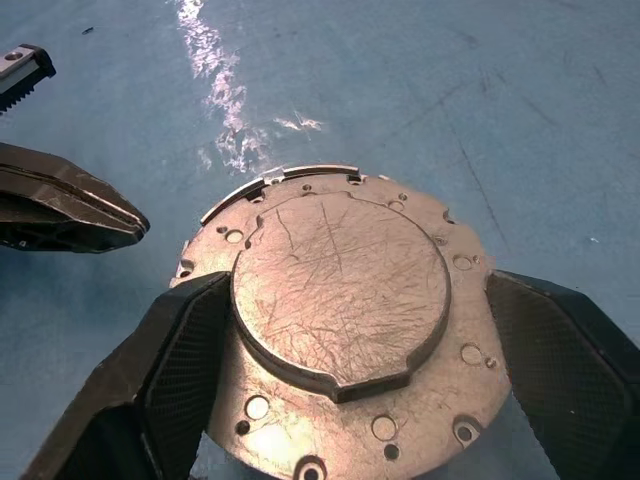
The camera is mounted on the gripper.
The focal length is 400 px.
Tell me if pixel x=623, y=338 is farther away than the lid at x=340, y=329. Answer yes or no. No.
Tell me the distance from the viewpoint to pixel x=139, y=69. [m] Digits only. 0.265
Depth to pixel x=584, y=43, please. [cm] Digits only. 22.5
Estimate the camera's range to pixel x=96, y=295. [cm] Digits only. 17.8
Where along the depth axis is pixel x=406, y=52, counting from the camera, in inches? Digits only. 9.4
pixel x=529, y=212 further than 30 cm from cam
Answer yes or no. No.
